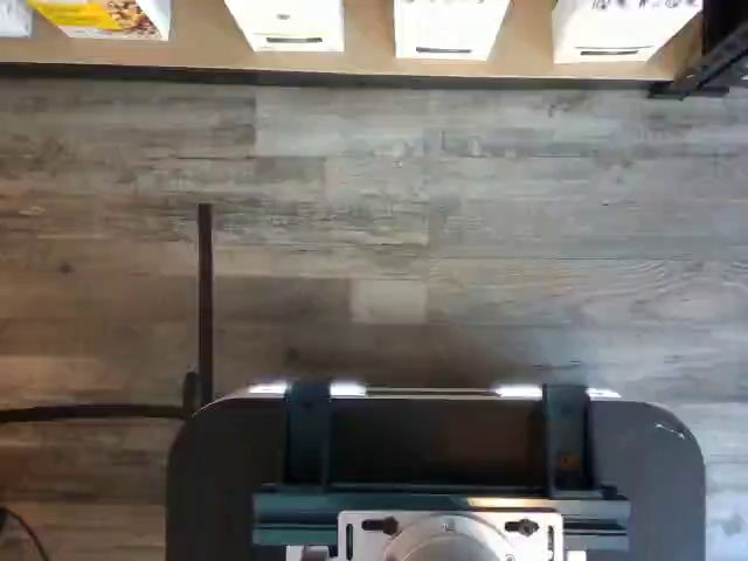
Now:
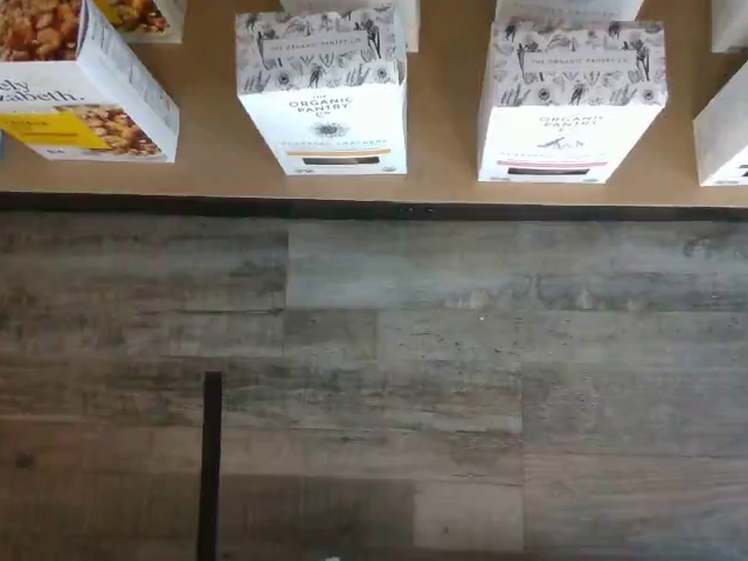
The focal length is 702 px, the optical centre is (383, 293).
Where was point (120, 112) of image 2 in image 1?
[133, 3]
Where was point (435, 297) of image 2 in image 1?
[367, 147]
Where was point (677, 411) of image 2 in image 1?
[535, 228]
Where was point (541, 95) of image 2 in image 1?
out of view
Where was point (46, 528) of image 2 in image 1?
[87, 315]
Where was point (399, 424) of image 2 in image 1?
[341, 240]
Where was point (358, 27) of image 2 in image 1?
out of view
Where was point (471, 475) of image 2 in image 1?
[391, 274]
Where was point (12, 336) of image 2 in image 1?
[48, 175]
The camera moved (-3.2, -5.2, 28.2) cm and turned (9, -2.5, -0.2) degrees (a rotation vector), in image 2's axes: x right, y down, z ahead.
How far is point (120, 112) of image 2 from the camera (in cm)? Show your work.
In image 1: (133, 3)
Lens distortion: small
Corrected for the turn = (133, 3) rotated by (-9, 2.5, 0.2) degrees = (179, 127)
Shift in x = 179 - 120 = 59 px
Pixels from centre = 179 - 383 = -204 px
Depth = (focal length * move right - pixels from centre * move ahead) / shift = (702 * (-3.2) - (-204) * 28.2) / 59 = (-2246.4 - (-5752.8)) / 59 = 3506.4 / 59 = 59.4 cm
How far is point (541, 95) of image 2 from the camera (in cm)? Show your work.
In image 1: out of view, so can't triangulate
Estimated depth ~ 50.1 cm
